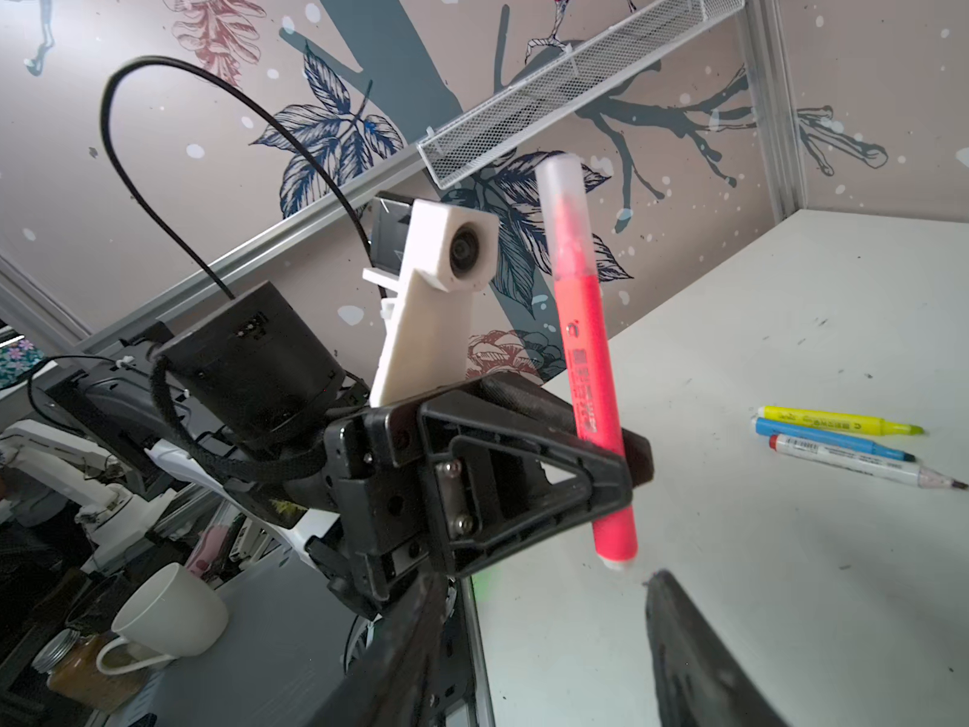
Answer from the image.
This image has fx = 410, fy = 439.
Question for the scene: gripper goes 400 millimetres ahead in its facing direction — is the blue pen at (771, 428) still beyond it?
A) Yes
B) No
B
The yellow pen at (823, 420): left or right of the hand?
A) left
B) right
B
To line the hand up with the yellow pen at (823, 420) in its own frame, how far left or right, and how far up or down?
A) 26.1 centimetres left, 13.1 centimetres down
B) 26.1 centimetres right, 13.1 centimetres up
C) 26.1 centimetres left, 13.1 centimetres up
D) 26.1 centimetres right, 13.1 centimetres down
D
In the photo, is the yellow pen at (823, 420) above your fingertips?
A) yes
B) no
A
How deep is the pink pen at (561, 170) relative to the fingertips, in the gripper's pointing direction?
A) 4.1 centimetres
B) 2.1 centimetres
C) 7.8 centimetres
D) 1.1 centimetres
C
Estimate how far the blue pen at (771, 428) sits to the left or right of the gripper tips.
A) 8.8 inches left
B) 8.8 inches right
B
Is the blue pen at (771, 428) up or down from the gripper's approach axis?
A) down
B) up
A
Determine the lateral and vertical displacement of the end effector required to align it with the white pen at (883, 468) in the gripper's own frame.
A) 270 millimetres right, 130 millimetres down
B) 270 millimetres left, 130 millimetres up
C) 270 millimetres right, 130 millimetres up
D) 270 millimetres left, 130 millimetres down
A
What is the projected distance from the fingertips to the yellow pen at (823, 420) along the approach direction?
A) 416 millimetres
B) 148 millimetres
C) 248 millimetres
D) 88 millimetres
C
